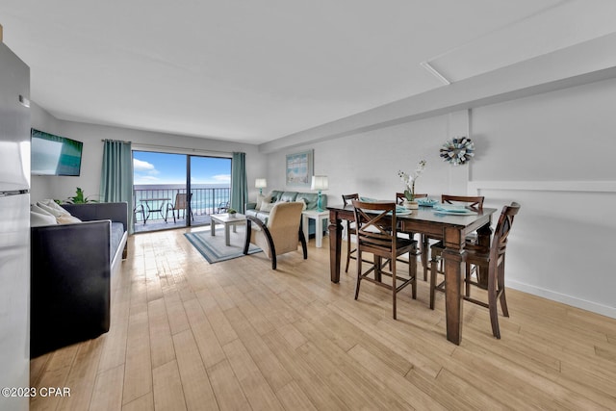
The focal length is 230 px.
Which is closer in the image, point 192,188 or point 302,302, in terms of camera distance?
point 302,302

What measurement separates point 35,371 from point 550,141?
4393 millimetres

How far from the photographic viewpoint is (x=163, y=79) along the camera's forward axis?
254 cm

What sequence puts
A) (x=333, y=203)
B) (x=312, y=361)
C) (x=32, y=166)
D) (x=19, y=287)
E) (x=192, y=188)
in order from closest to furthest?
(x=19, y=287) → (x=312, y=361) → (x=32, y=166) → (x=333, y=203) → (x=192, y=188)

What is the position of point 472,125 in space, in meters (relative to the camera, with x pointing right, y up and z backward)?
(1.97, 0.96, -2.75)

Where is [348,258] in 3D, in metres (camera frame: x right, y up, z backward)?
(0.49, -0.63, -2.74)

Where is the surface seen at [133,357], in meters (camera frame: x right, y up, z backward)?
(-1.15, -1.00, -1.51)

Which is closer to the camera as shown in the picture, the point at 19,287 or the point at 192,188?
the point at 19,287

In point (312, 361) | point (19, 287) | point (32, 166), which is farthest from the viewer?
point (32, 166)

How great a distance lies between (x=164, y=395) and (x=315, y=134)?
4.29 metres

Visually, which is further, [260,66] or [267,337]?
[260,66]

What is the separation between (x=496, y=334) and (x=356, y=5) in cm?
250

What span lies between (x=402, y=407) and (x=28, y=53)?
3.93 metres

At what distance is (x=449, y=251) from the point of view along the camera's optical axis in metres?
1.65

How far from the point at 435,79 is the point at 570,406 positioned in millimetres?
2754

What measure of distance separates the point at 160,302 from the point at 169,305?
133 mm

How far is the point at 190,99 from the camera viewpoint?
124 inches

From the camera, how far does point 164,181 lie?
22.1 feet

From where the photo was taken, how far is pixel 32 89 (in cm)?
282

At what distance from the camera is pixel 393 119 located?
328 centimetres

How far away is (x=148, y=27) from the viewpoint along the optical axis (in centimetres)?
171

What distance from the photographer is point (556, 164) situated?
221 centimetres

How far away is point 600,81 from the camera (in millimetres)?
1981
